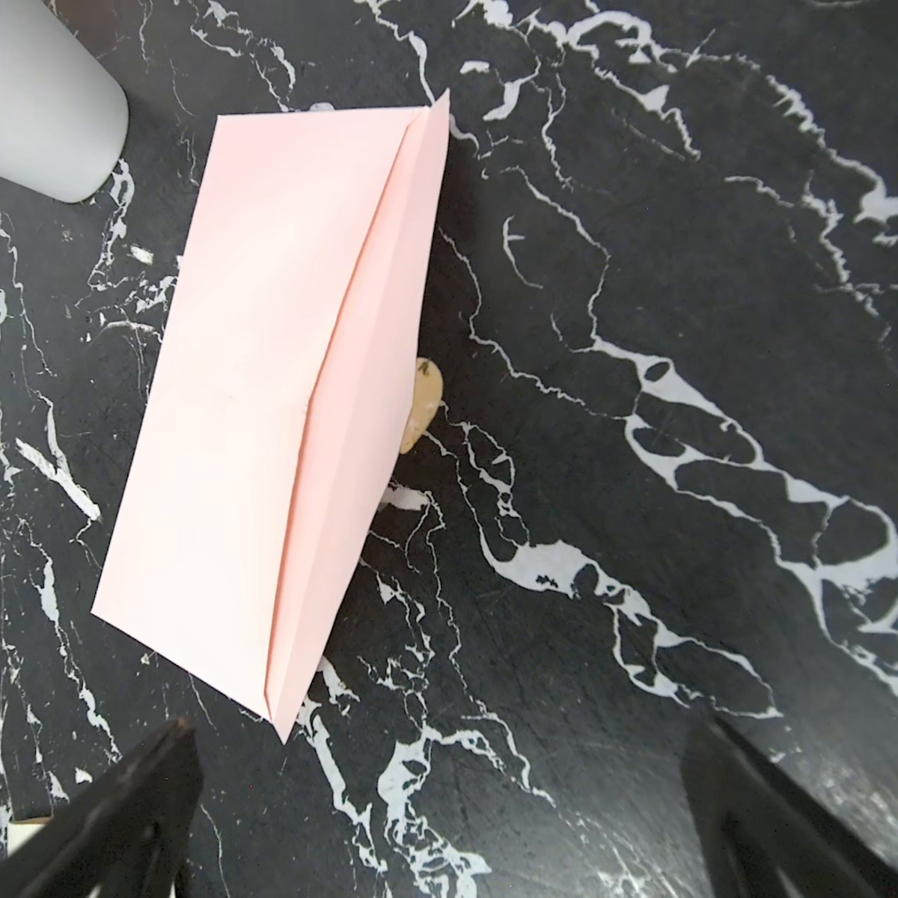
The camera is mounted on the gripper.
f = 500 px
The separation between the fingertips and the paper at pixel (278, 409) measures 0.142 meters.
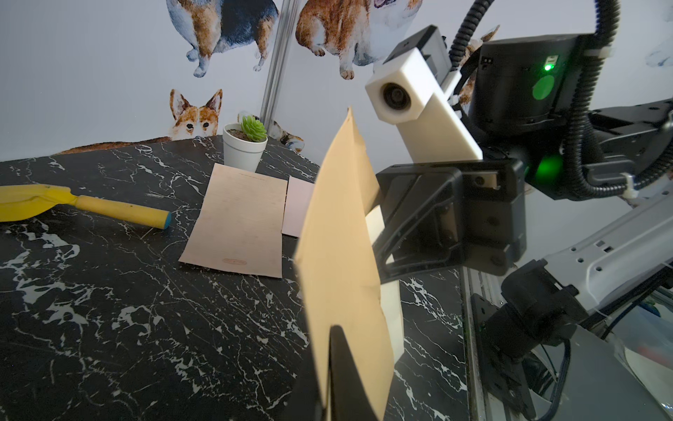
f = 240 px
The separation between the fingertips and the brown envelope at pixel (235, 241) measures 0.314 meters.
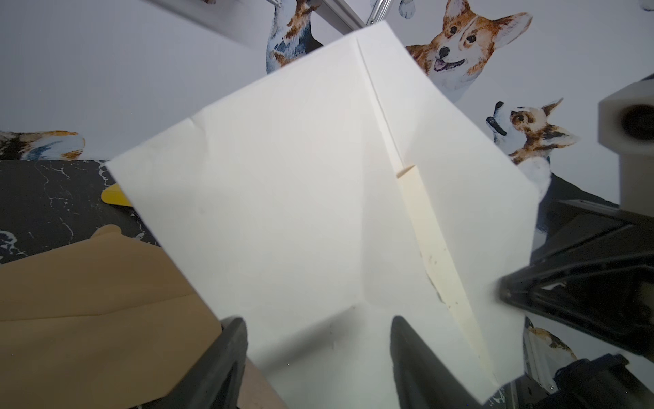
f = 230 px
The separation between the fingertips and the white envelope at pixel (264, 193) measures 0.058 meters.
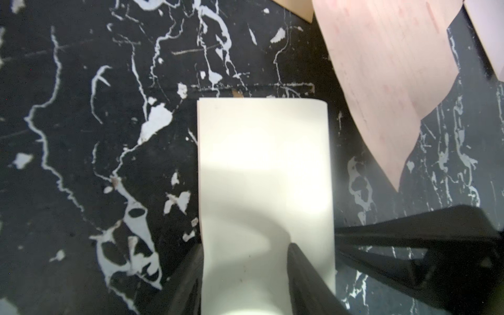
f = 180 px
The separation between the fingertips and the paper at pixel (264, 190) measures 0.033 meters.
